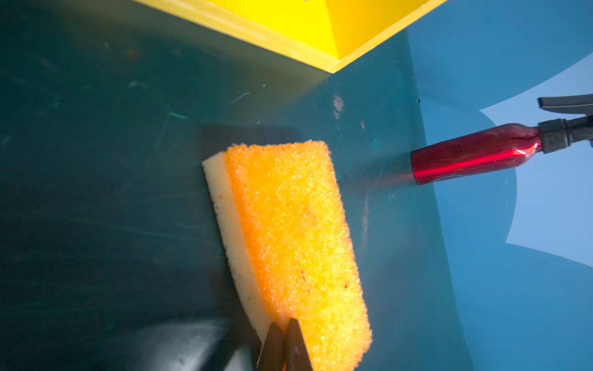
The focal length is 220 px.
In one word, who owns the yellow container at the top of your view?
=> Unknown
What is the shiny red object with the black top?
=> A spray bottle
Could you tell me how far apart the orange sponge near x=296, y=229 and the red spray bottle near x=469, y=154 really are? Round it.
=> 29 centimetres
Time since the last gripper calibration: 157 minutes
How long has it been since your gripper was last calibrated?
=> It has been 157 minutes since my gripper was last calibrated.
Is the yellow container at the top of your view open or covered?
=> It's open
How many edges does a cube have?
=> A cube has 12 edges.
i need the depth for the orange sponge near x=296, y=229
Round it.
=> 10 centimetres
